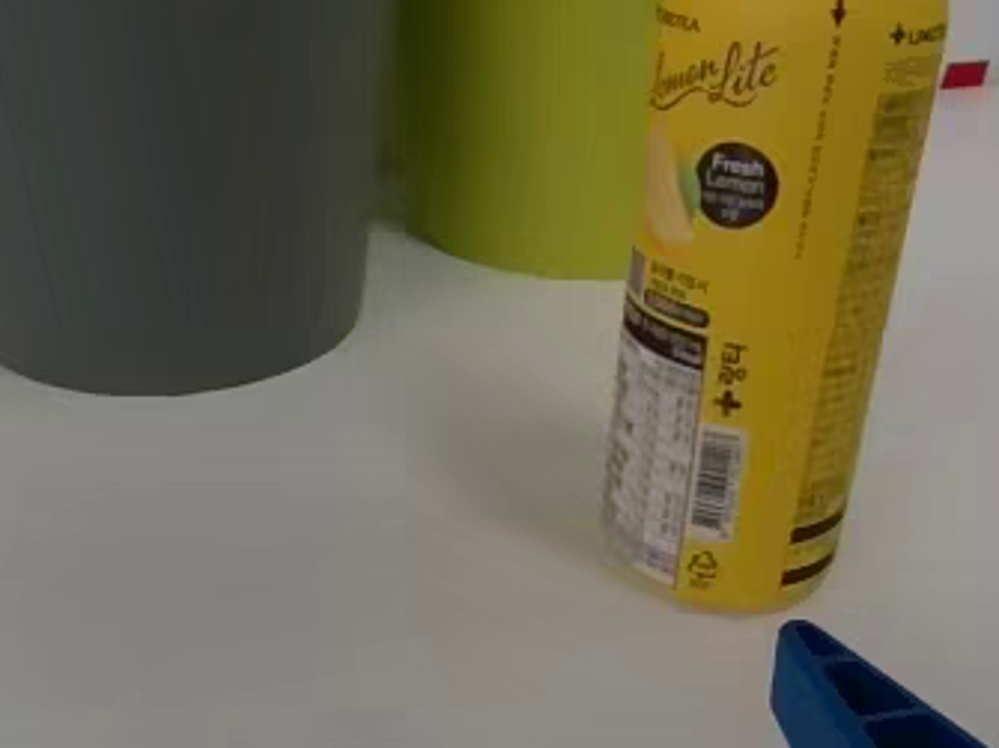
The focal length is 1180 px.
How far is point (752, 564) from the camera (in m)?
0.297
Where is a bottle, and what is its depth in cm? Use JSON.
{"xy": [797, 67], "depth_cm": 24.3}
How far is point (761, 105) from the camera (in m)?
0.249
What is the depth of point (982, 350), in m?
0.443
